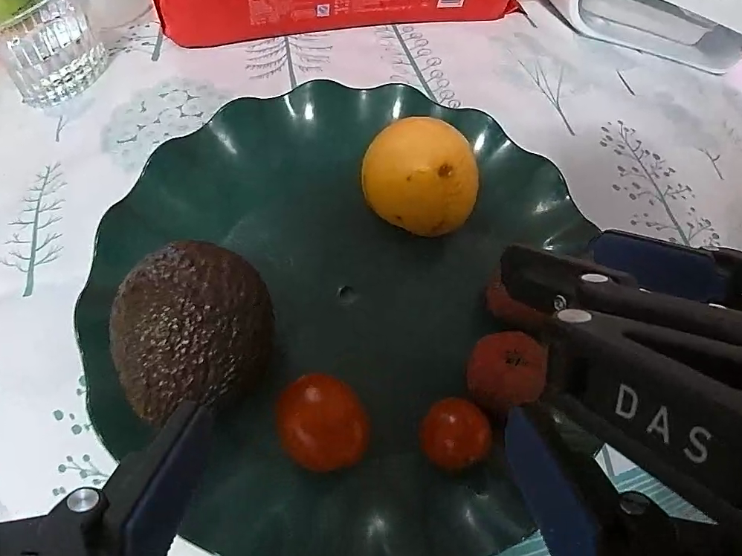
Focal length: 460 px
Which is the smaller physical object here, the avocado or the smooth red fruit at (321,418)?
the smooth red fruit
When the smooth red fruit at (321,418) is moved to the avocado, does it go right or left in the photo?
left
Which direction in the image, down or up, should the smooth red fruit at (321,418) be moved toward the avocado?
up
